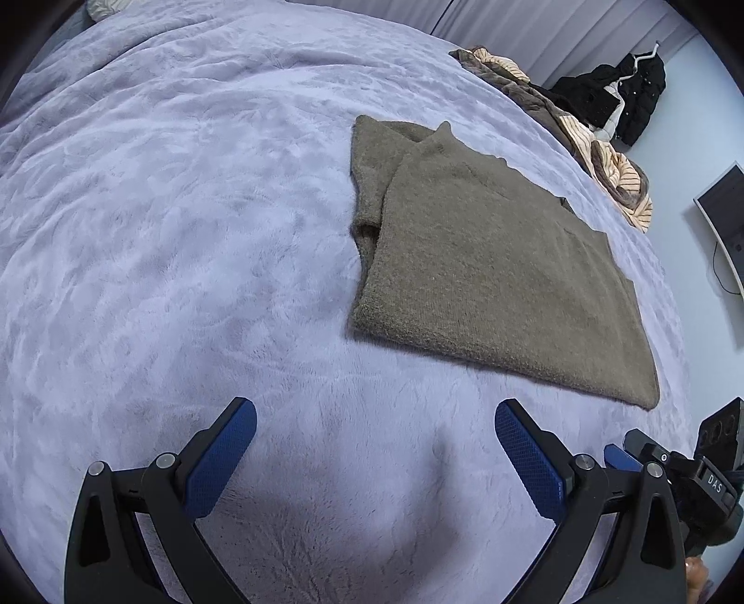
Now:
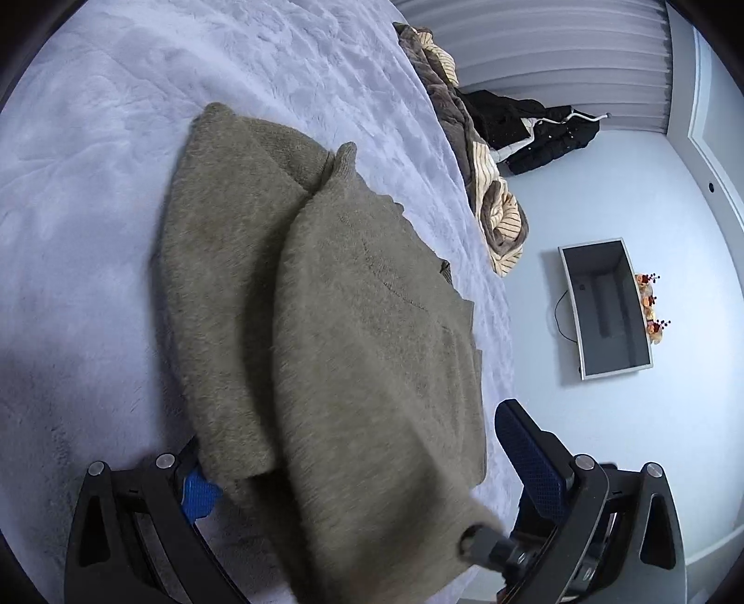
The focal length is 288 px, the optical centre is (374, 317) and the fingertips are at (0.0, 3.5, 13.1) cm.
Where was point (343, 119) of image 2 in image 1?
[438, 118]
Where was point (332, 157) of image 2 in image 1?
[437, 132]
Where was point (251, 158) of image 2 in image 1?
[388, 134]
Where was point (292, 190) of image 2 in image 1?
[414, 145]
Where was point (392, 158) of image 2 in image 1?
[486, 135]
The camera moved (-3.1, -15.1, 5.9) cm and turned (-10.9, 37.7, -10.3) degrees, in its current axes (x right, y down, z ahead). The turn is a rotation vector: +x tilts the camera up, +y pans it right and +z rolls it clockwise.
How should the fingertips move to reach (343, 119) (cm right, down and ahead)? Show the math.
Same point in image 1: (438, 118)
Lens distortion: too large to triangulate
Estimated depth: about 20.3 cm
Right of the camera: about -2.7 cm
Down from the camera: about -17.1 cm
From the fingertips = (right, down, depth) - fingertips = (-2.7, -17.1, 20.3) - (0.0, 3.5, 13.1) = (-2.7, -20.6, 7.2) cm
If I closed now, would that point be between the fingertips? no
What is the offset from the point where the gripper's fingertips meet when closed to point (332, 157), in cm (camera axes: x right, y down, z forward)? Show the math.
Same point in image 1: (437, 132)
Lens distortion: too large to triangulate
Estimated depth: about 17.1 cm
Right of the camera: about -2.8 cm
Down from the camera: about -10.8 cm
From the fingertips = (right, down, depth) - fingertips = (-2.8, -10.8, 17.1) - (0.0, 3.5, 13.1) = (-2.8, -14.3, 4.0) cm
If I closed now, would that point be between the fingertips? no
